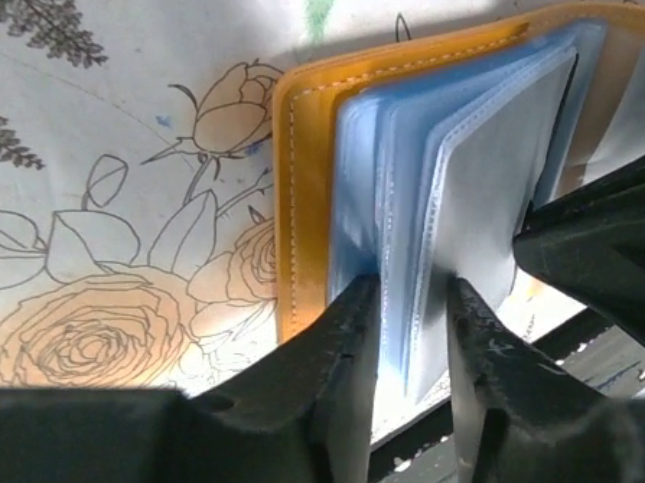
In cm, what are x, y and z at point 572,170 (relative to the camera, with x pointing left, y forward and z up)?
(-6.8, 16.1, 1.9)

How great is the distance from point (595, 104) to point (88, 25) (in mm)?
117

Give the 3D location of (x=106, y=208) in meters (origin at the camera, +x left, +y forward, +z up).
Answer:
(0.036, 0.112, 0.006)

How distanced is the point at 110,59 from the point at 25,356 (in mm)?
61

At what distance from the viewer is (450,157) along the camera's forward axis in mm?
118

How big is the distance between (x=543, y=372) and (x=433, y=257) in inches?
2.13

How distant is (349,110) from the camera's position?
0.368 feet

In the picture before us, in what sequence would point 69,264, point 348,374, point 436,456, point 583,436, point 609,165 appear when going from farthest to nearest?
point 436,456 > point 609,165 > point 69,264 > point 348,374 > point 583,436

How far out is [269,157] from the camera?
12.1 cm

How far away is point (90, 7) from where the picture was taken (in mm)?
90

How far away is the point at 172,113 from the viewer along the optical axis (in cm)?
10.6

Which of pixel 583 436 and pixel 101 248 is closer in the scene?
pixel 583 436

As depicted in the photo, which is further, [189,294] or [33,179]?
[189,294]

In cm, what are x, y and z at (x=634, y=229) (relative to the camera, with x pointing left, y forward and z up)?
(-6.6, 12.4, 0.2)

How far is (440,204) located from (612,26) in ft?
0.21

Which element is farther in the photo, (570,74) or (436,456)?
(436,456)

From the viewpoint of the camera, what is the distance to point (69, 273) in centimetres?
11.7

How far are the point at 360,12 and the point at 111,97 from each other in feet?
0.14

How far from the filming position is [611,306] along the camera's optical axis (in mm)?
146

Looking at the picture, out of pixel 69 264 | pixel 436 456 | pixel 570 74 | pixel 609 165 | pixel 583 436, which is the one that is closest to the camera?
pixel 583 436

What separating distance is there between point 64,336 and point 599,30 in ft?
0.43

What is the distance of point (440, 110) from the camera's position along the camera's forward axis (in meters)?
0.12

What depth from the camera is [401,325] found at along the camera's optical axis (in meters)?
0.15
